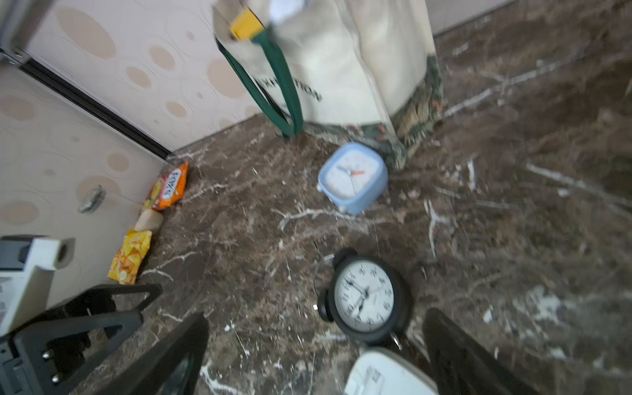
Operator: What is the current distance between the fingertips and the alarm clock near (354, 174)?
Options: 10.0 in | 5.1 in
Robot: 10.0 in
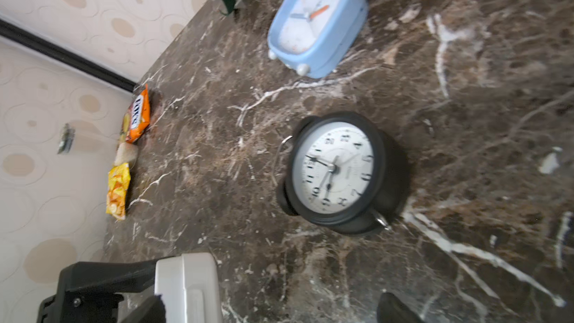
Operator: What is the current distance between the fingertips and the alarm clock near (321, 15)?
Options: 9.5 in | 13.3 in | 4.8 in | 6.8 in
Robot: 9.5 in
